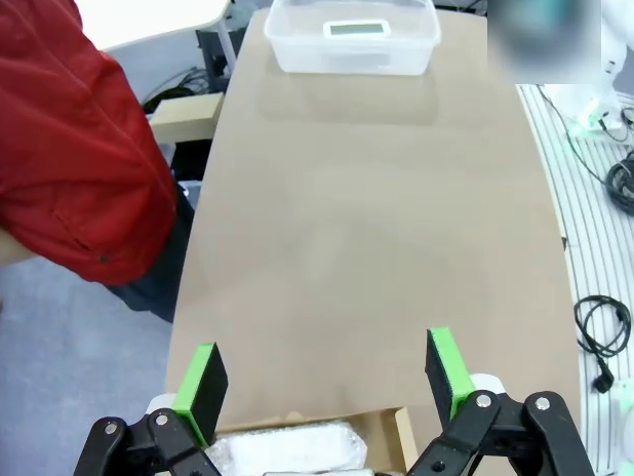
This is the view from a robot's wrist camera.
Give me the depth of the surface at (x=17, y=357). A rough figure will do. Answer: About 143cm
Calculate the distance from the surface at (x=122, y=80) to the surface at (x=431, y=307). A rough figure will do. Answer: About 62cm
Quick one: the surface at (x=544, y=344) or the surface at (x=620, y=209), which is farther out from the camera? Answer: The surface at (x=620, y=209)
